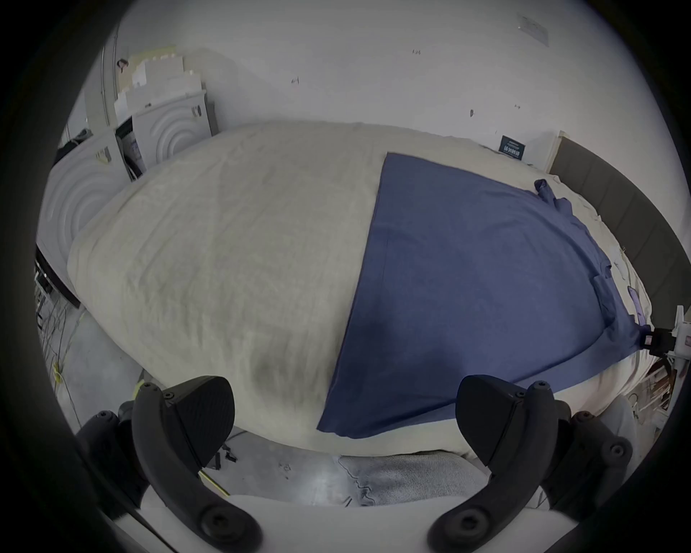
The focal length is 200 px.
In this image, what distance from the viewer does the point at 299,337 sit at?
154mm

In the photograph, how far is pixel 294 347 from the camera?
14.8 cm

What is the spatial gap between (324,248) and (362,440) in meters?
0.183

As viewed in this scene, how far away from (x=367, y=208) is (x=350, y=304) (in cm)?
15.2

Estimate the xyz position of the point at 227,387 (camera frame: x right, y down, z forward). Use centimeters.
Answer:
(-5.3, 4.9, 7.3)

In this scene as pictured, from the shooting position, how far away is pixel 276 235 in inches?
8.92

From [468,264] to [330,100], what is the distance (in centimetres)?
116.2

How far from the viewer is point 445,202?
11.53 inches

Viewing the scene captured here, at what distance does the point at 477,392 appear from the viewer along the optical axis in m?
0.065

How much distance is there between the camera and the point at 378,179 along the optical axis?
326mm

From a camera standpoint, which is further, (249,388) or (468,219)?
(468,219)

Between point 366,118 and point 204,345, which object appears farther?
point 366,118

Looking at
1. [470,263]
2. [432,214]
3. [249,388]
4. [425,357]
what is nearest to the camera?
[249,388]

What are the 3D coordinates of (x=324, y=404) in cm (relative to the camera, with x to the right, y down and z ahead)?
(-1.6, 9.1, 12.6)

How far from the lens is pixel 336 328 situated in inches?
6.31

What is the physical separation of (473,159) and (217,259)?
0.734 meters

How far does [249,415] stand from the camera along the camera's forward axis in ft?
0.394

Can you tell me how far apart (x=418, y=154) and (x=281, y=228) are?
0.430 metres

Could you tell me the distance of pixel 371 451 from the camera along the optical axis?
0.112m

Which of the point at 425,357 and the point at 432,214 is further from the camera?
the point at 432,214

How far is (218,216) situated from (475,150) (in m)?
0.929

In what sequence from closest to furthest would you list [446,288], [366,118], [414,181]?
[446,288] → [414,181] → [366,118]

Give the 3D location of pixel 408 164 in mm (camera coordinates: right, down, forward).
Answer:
(134, -244, 385)
